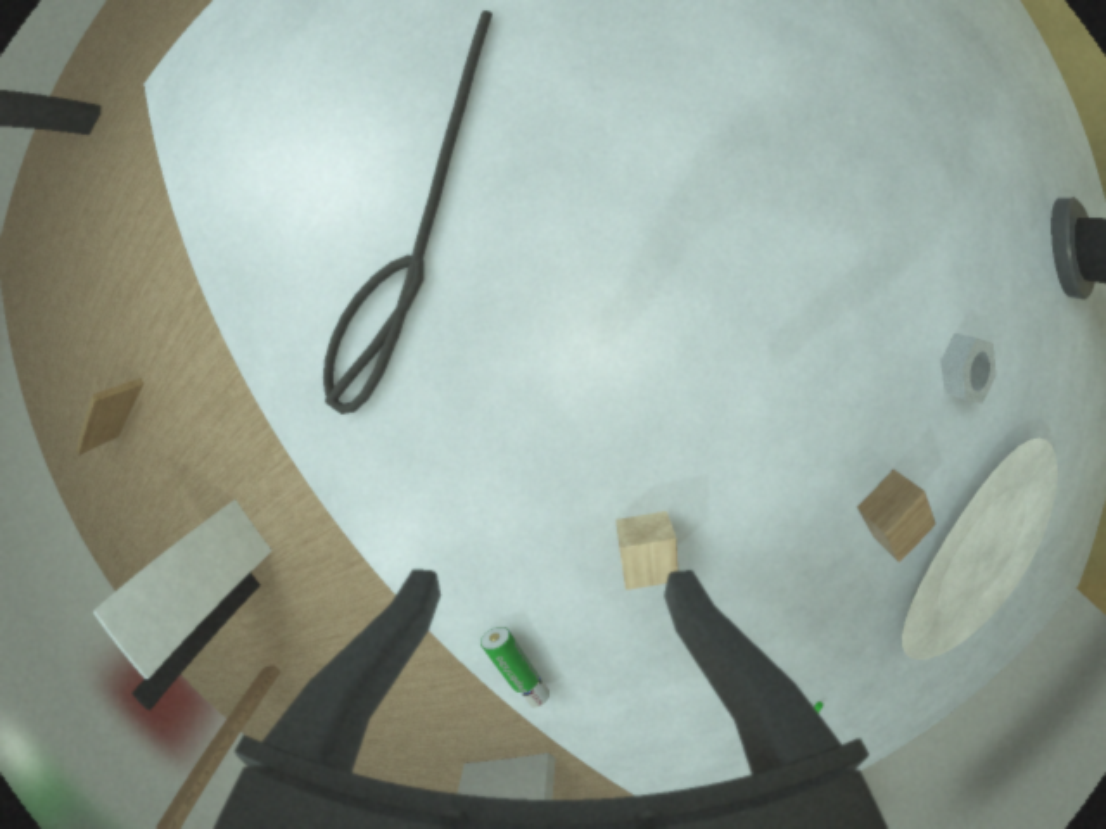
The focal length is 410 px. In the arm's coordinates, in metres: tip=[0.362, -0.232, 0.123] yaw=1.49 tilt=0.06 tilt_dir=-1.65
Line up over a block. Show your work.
Block: pixel (647, 550)
Going straight down, the gripper lands at: (563, 478)
Offset right in the image ≈ 0.041 m
Offset up in the image ≈ -0.024 m
Image right, in the arm's axes = (cos(yaw), sin(yaw)) = (cos(1.49), sin(1.49)) = (0.081, 0.997)
Image up, in the arm's axes = (-sin(yaw), cos(yaw)) = (-0.997, 0.081)
Move = offset right × image right + offset up × image up = 0.041 × (0.081, 0.997) + (-0.024) × (-0.997, 0.081) = (0.027, 0.039) m
Target = tip + move = (0.362, -0.232) + (0.027, 0.039) = (0.389, -0.193) m
Distance to move = √(0.027² + 0.039²) = 0.047 m
Already lined up (within 0.02 m)? 0.047 ≥ 0.02, so no
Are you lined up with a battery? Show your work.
Battery: pixel (515, 667)
Going straight down, the gripper lands at: (563, 478)
Offset right in the image ≈ -0.027 m
Offset up in the image ≈ -0.129 m
Image right, in the arm's axes = (cos(yaw), sin(yaw)) = (cos(1.49), sin(1.49)) = (0.081, 0.997)
Image up, in the arm's axes = (-sin(yaw), cos(yaw)) = (-0.997, 0.081)
Move = offset right × image right + offset up × image up = -0.027 × (0.081, 0.997) + (-0.129) × (-0.997, 0.081) = (0.126, -0.037) m
Target = tip + move = (0.362, -0.232) + (0.126, -0.037) = (0.488, -0.269) m
Distance to move = √(0.126² + (-0.037)²) = 0.131 m
Lined up (within 0.02 m)? 0.131 ≥ 0.02, so no
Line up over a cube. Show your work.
Cube: pixel (897, 515)
Going straight down, the gripper lands at: (563, 478)
Offset right in the image ≈ 0.190 m
Offset up in the image ≈ -0.011 m
Image right, in the arm's axes = (cos(yaw), sin(yaw)) = (cos(1.49), sin(1.49)) = (0.081, 0.997)
Image up, in the arm's axes = (-sin(yaw), cos(yaw)) = (-0.997, 0.081)
Move = offset right × image right + offset up × image up = 0.190 × (0.081, 0.997) + (-0.011) × (-0.997, 0.081) = (0.026, 0.189) m
Target = tip + move = (0.362, -0.232) + (0.026, 0.189) = (0.388, -0.043) m
Distance to move = √(0.026² + 0.189²) = 0.191 m
Already lined up (within 0.02 m)? 0.191 ≥ 0.02, so no
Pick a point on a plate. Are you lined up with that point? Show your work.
Plate: pixel (978, 551)
Going straight down, the gripper lands at: (563, 478)
Offset right in the image ≈ 0.369 m
Offset up in the image ≈ -0.081 m
Image right, in the arm's axes = (cos(yaw), sin(yaw)) = (cos(1.49), sin(1.49)) = (0.081, 0.997)
Image up, in the arm's axes = (-sin(yaw), cos(yaw)) = (-0.997, 0.081)
Move = offset right × image right + offset up × image up = 0.369 × (0.081, 0.997) + (-0.081) × (-0.997, 0.081) = (0.111, 0.361) m
Target = tip + move = (0.362, -0.232) + (0.111, 0.361) = (0.473, 0.129) m
Distance to move = √(0.111² + 0.361²) = 0.378 m
Lined up (within 0.02 m)? 0.378 ≥ 0.02, so no
